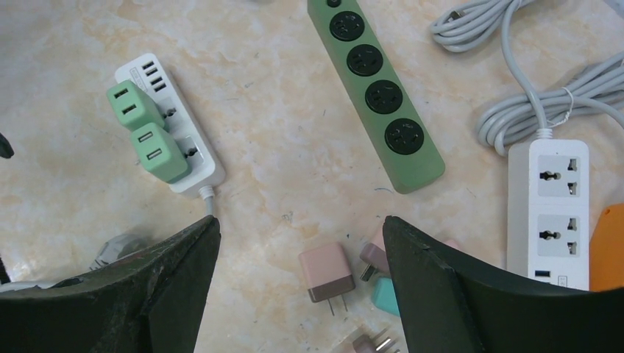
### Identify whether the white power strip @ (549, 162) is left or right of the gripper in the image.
Right.

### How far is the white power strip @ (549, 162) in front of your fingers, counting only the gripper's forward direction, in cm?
9.9 centimeters.

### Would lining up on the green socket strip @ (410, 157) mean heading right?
Yes.

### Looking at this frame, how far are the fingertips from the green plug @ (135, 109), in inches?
8.1 inches.

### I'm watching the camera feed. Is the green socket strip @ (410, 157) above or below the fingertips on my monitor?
Above.

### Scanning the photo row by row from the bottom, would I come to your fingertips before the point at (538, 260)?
No.

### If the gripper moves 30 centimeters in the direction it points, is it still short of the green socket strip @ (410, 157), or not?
No.

